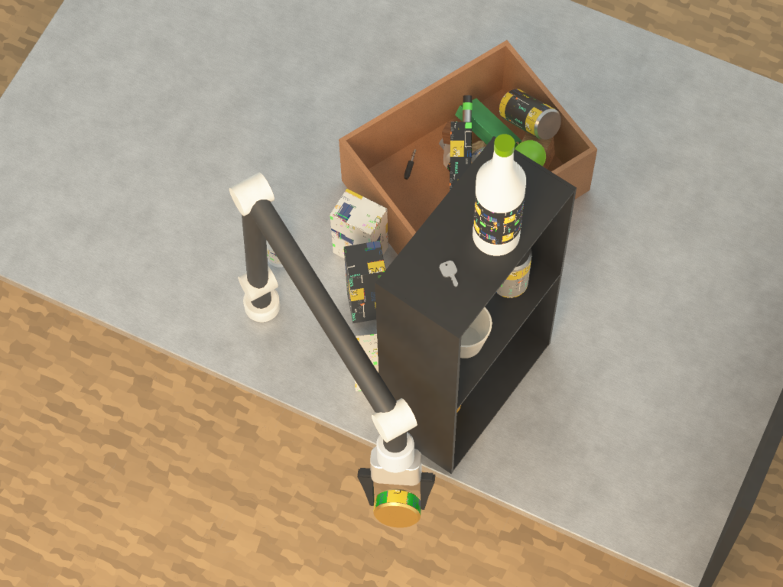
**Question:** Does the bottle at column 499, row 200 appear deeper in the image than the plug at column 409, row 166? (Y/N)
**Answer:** N

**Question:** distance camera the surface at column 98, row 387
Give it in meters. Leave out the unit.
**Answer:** 4.29

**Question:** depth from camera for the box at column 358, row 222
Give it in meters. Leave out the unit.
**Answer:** 3.59

